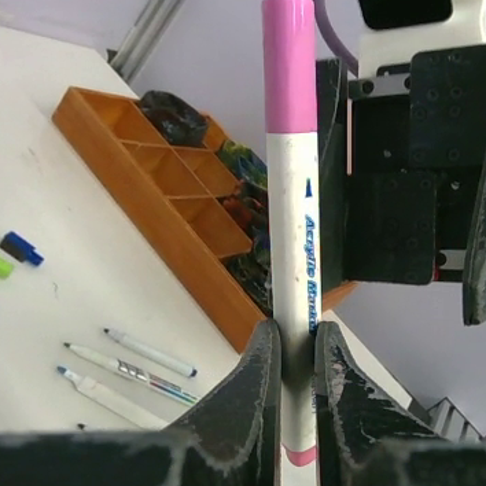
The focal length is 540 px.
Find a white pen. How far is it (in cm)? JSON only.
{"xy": [118, 337], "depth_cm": 43.7}
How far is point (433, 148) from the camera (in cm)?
22.8
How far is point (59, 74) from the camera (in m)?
0.68
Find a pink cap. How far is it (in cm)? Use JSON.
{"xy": [290, 24], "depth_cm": 11.5}
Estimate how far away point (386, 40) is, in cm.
24.8
